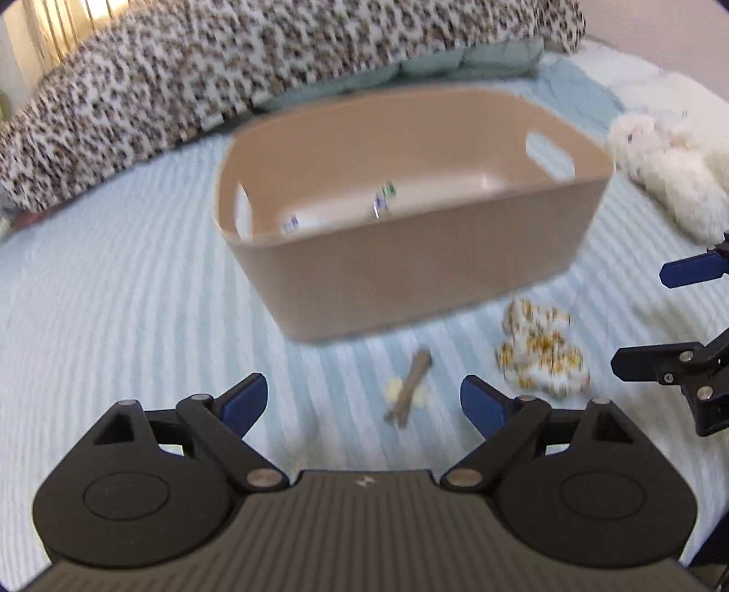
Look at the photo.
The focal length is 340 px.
### For this photo, is point (333,58) or point (423,294) closer to the camera?
Point (423,294)

### For this photo, is point (355,147) or point (291,298) closer to the camera?
Point (291,298)

### For this photo, is point (411,170) or point (361,77) closer to the camera?
Point (411,170)

